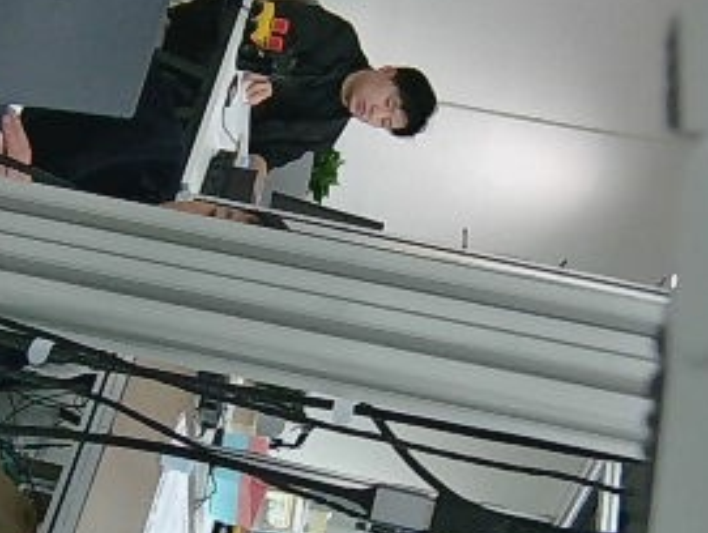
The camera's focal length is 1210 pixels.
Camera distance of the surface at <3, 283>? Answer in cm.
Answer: It's roughly 49.1cm from the lens.
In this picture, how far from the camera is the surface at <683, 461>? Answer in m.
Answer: 0.083m.
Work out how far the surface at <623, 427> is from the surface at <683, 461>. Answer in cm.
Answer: Just about 41.1cm.
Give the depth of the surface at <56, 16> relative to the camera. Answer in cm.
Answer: Roughly 121.0cm from the viewpoint.
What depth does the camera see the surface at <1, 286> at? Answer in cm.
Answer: The camera is 49.0cm from the surface at <1, 286>.
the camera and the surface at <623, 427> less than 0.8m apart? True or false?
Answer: True.
